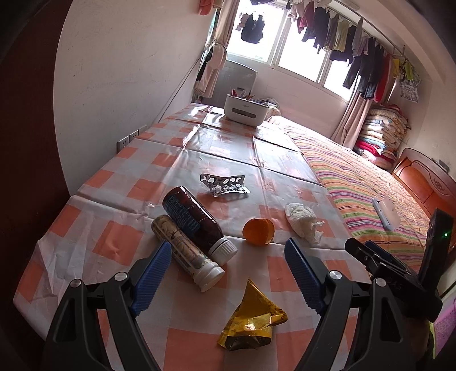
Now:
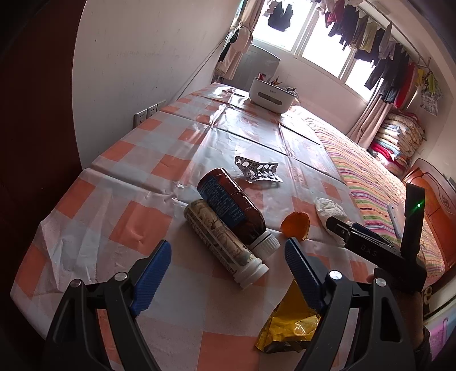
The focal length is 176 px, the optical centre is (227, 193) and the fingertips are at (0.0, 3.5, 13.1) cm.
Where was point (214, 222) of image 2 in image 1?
[174, 233]
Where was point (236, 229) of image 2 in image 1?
[194, 238]
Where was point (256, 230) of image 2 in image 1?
[213, 238]
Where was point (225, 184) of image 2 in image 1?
[183, 200]
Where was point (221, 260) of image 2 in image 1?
[182, 265]
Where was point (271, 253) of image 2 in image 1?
[229, 257]
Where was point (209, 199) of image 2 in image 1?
[171, 214]
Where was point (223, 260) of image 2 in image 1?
[183, 265]
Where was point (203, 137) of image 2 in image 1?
[175, 159]
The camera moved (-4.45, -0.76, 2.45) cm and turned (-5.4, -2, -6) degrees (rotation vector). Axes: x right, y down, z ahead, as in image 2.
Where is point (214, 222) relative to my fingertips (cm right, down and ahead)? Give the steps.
In image 1: (174, 233)
Lens distortion: too large to triangulate
Estimated depth ≈ 17.0 cm
Right of the camera = (x − centre x) × depth / focal length = (214 − 227) × 17.0 / 176 = -1.3 cm
Down from the camera = (y − centre y) × depth / focal length = (222 − 193) × 17.0 / 176 = 2.8 cm
Offset = (right, down, depth) − fingertips = (-1.3, 2.8, 17.0) − (0.0, 3.5, 13.1) = (-1.3, -0.7, 3.9) cm
Between the fingers? no
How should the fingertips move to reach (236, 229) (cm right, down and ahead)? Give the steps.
In image 1: (194, 238)
Lens distortion: small
Corrected for the turn = (194, 238) rotated by (5.4, 2, 6) degrees = (197, 217)
Parallax in x = 197 − 236 = -39 px
Pixels from centre = 197 − 227 = -30 px
Depth = (focal length × move right − pixels from centre × move ahead) / parallax = (176 × (-4.45) − (-30) × 2.45) / (-39) = (-783.2 − (-73.5)) / (-39) = -709.7 / (-39) = 18.2 cm
Right of the camera = (x − centre x) × depth / focal length = (236 − 227) × 18.2 / 176 = 0.9 cm
Down from the camera = (y − centre y) × depth / focal length = (229 − 193) × 18.2 / 176 = 3.7 cm
Offset = (right, down, depth) − fingertips = (0.9, 3.7, 18.2) − (0.0, 3.5, 13.1) = (0.9, 0.2, 5.1) cm
Between the fingers? no
